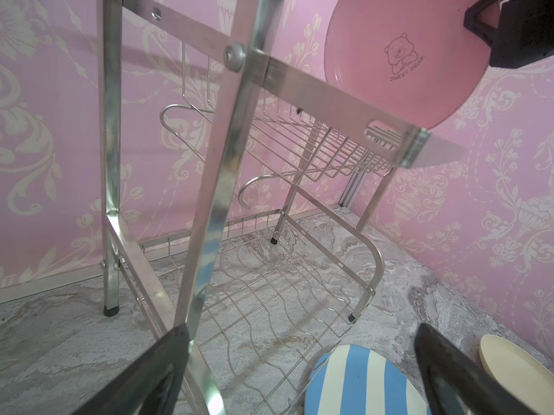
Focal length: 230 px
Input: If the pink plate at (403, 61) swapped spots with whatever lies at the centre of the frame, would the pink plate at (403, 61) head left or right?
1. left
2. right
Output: 1
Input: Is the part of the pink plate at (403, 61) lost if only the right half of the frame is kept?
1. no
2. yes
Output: 1
